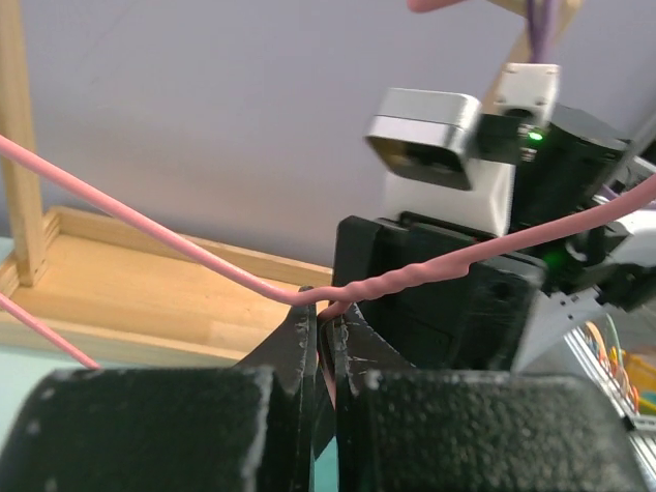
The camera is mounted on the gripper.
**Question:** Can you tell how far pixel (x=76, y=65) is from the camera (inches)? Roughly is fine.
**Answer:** 22

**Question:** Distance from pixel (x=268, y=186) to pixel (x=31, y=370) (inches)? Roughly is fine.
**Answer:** 17

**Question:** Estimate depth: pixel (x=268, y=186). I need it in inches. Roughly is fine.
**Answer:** 28

